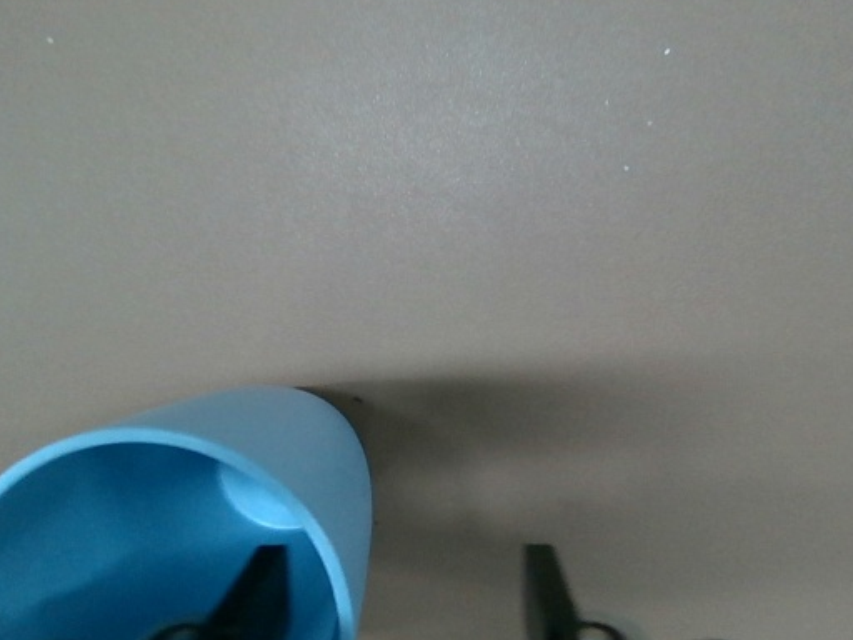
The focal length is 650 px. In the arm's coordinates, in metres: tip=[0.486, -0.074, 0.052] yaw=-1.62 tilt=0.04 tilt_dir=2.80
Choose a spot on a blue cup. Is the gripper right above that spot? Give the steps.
Blue cup: pixel (159, 565)
Spot straight below the gripper: (416, 494)
Error right in the picture: about -0.067 m
Error up in the picture: about 0.000 m
Picture right, in the arm's axes = (cos(yaw), sin(yaw)) = (cos(-1.62), sin(-1.62)) = (-0.049, -0.999)
Picture up, in the arm's axes = (-sin(yaw), cos(yaw)) = (0.999, -0.049)
Move = error right * picture right + error up * picture up = -0.067 * (-0.049, -0.999) + 0.000 * (0.999, -0.049) = (0.003, 0.067) m
Target = tip + move = (0.486, -0.074) + (0.003, 0.067) = (0.489, -0.007) m
Distance to move = sqrt(0.003^2 + 0.067^2) = 0.067 m
Lined up (within 0.02 m)? 0.067 >= 0.02, so no
